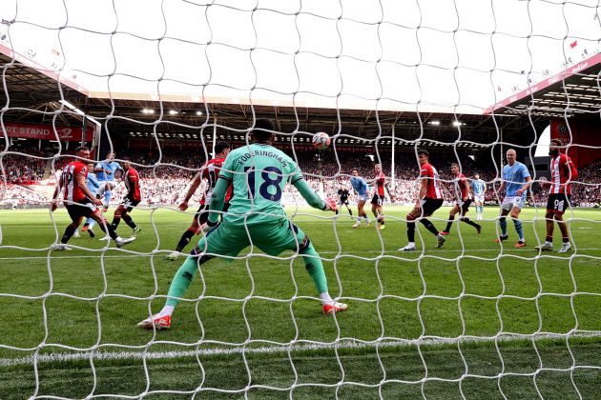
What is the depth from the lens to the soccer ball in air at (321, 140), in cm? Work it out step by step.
Opposite edges: (311, 141), (331, 141)
Actual size parallel to the image plane ≈ 17.7 cm
Size in pixels = 331 - 311 = 20 px
Focal length ≈ 430 px
Depth = focal length · actual size / size in pixels = 430 · 17.7 / 20 = 380.6 cm
